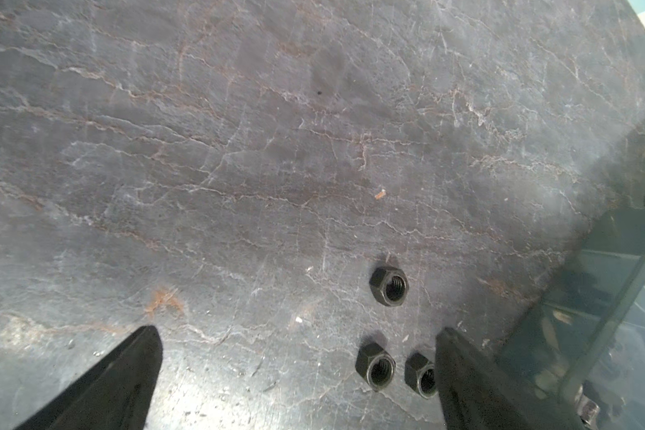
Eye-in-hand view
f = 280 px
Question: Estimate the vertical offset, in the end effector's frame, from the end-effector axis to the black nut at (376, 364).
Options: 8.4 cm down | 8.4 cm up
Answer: 8.4 cm down

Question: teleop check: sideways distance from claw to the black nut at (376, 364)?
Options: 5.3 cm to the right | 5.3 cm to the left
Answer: 5.3 cm to the right

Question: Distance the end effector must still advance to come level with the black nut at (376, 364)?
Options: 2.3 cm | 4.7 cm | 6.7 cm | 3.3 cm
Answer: 4.7 cm

